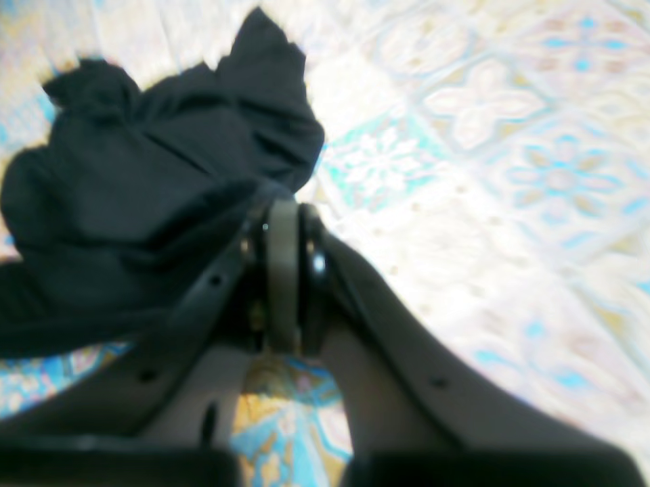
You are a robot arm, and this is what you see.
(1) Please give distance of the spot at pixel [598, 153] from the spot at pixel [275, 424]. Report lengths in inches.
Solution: about 10.9 inches
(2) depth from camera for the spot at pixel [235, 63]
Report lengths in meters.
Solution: about 0.373 meters
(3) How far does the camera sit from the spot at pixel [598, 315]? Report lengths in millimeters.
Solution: about 224 millimeters
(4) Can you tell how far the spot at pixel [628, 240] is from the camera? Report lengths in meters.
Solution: about 0.236 meters
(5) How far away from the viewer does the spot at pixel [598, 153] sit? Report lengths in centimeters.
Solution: about 26.1 centimeters
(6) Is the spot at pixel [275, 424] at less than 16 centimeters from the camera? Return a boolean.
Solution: false
